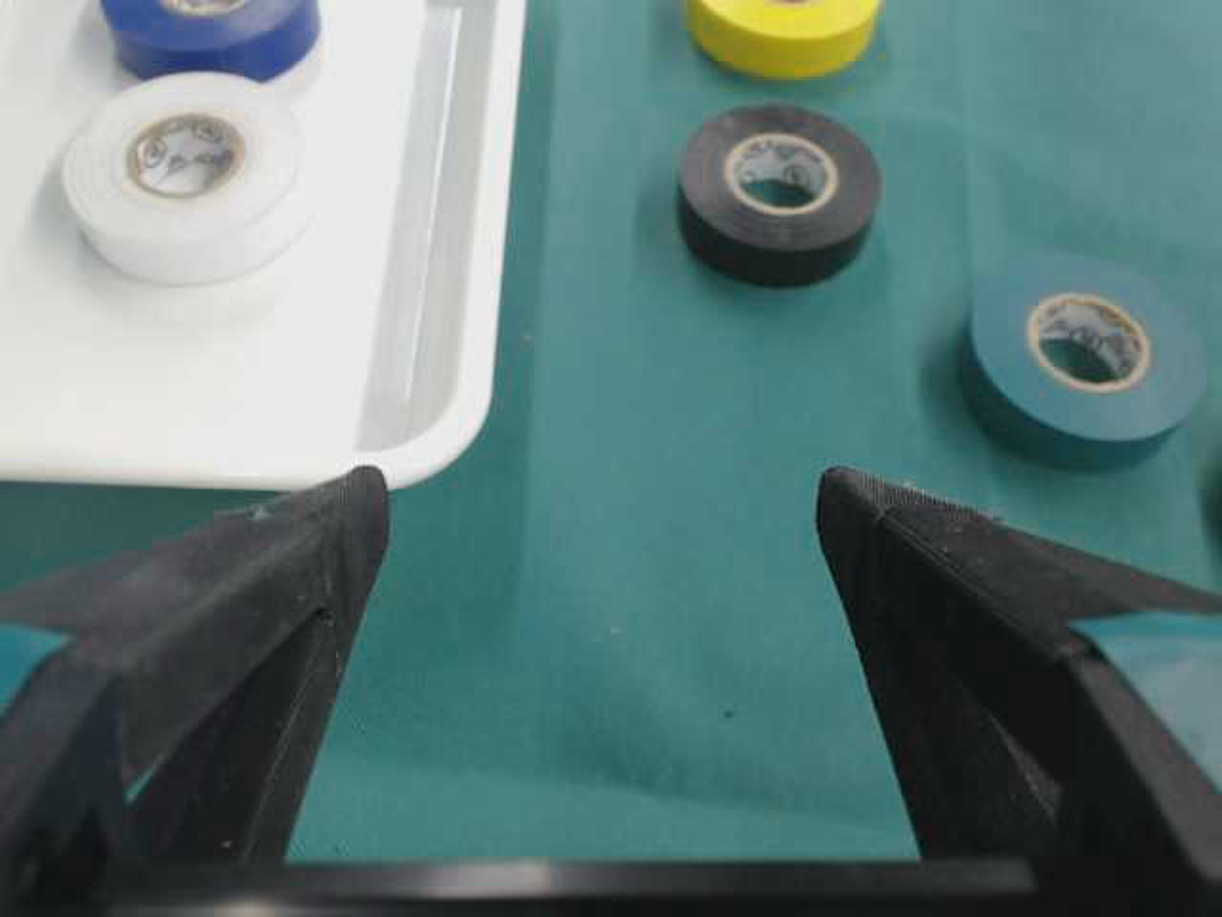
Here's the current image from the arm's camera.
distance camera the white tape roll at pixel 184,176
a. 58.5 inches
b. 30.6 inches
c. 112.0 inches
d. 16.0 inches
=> d
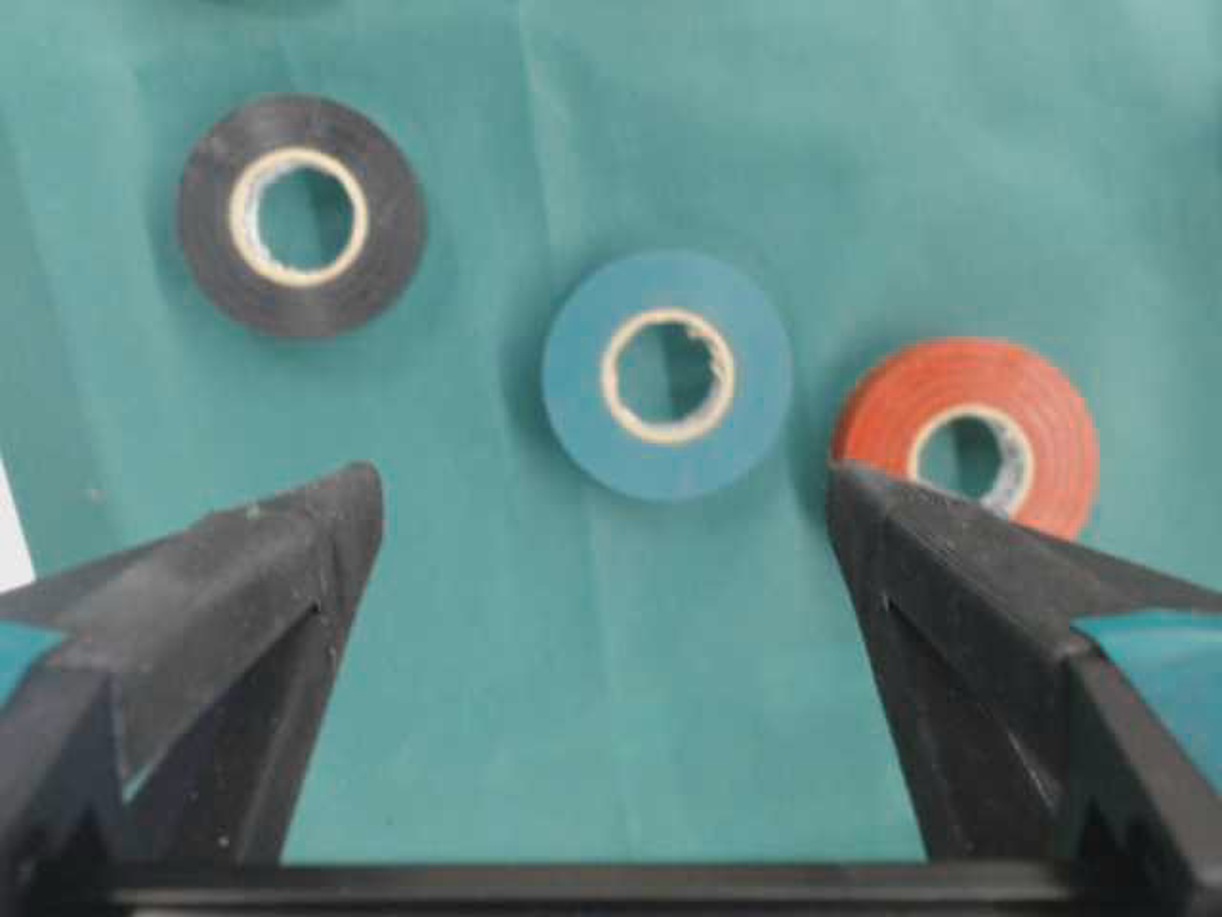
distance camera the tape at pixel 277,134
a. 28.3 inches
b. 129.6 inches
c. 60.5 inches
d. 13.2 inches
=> d
